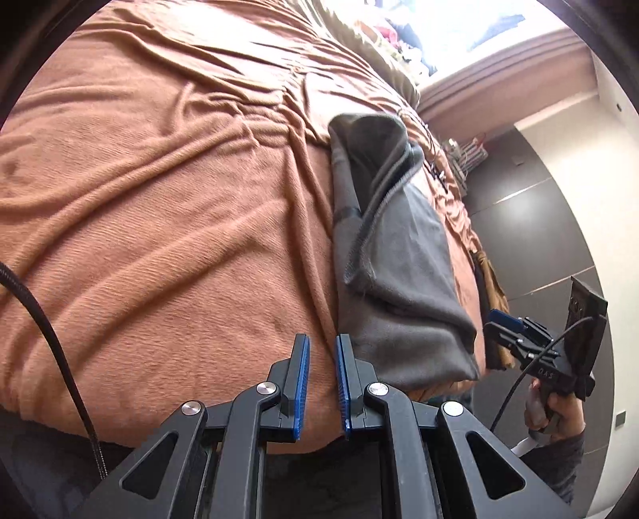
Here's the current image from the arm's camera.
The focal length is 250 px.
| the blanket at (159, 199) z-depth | 122 millimetres. |
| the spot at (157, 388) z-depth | 88 millimetres. |
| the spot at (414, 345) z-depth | 170 millimetres. |
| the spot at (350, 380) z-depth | 83 millimetres. |
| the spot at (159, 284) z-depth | 103 millimetres. |
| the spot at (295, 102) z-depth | 262 millimetres. |
